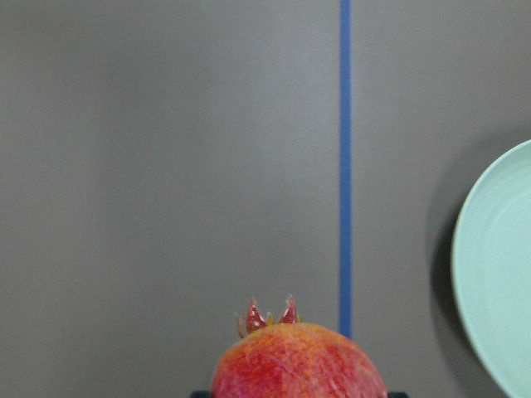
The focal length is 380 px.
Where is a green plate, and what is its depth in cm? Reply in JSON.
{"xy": [491, 246], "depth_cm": 31.6}
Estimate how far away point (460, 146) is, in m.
0.344
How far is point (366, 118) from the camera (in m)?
0.347
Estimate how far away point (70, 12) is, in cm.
36.4
